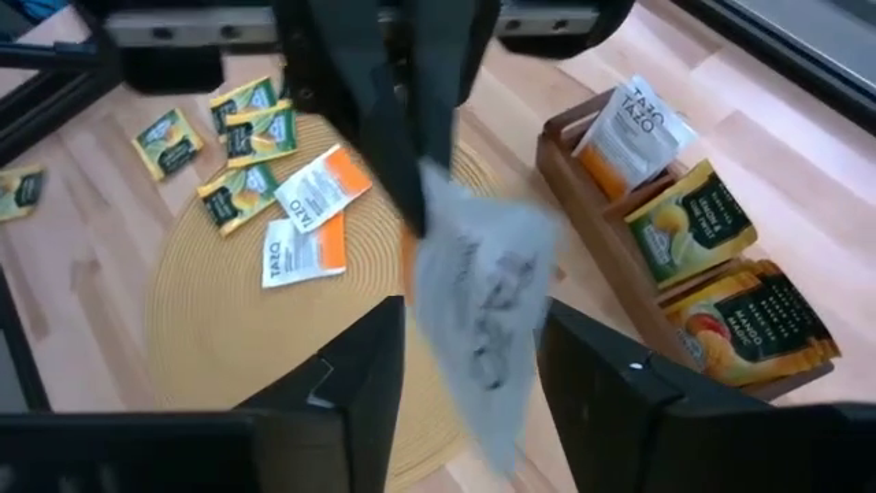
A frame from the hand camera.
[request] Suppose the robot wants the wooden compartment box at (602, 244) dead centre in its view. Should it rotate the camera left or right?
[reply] Right.
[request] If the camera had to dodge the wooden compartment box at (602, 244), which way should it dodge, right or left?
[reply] Left.
